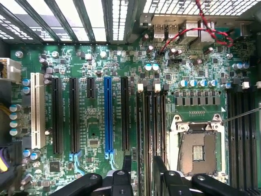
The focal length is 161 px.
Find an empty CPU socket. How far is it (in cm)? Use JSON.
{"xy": [198, 148], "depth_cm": 21.1}
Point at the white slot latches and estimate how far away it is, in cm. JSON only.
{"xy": [157, 87], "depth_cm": 18.9}
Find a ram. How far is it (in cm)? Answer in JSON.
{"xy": [140, 141], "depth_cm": 20.3}
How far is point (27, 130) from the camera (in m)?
0.19
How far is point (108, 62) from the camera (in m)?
0.20
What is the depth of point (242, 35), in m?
0.19
